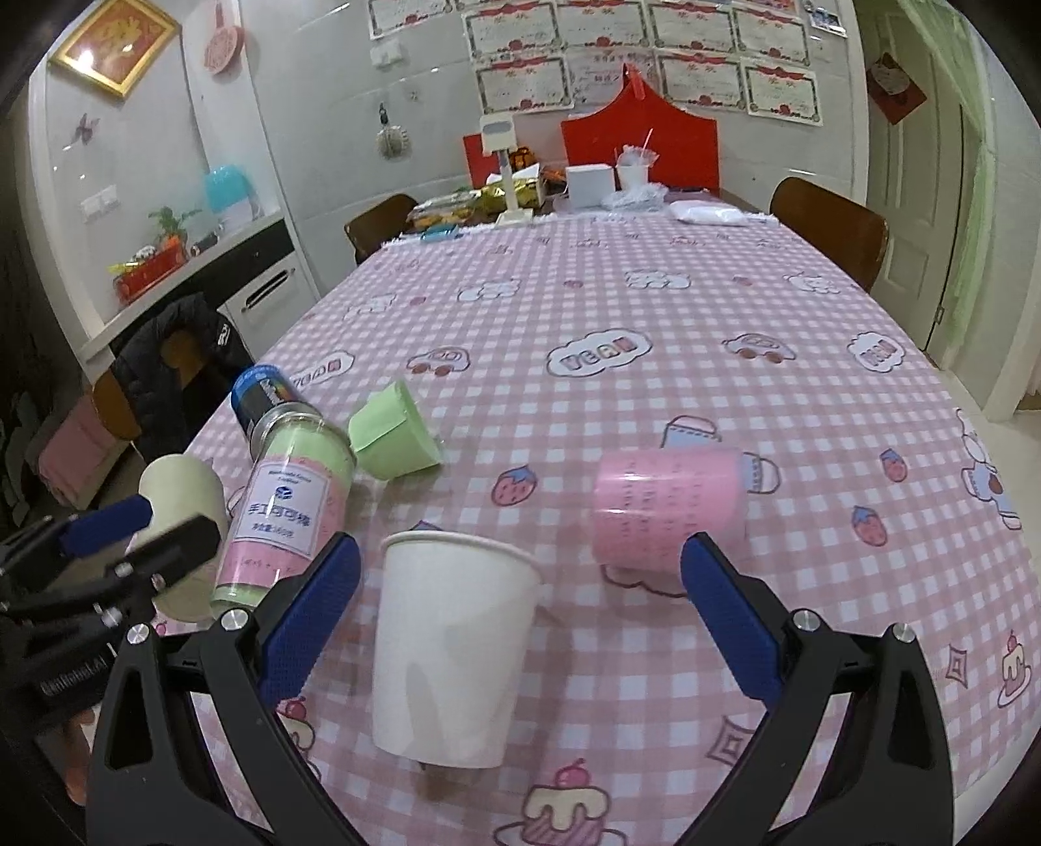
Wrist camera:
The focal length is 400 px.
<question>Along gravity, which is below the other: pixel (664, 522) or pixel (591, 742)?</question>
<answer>Pixel (591, 742)</answer>
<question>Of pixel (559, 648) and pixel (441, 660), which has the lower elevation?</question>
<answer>Pixel (559, 648)</answer>
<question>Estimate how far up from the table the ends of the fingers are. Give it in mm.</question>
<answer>80 mm</answer>
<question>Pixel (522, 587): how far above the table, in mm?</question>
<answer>50 mm</answer>
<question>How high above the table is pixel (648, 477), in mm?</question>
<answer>56 mm</answer>
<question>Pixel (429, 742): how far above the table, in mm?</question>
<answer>47 mm</answer>
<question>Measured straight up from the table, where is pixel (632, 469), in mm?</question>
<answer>56 mm</answer>
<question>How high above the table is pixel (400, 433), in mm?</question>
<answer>45 mm</answer>
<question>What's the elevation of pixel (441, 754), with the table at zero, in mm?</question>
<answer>45 mm</answer>
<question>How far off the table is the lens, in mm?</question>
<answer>193 mm</answer>
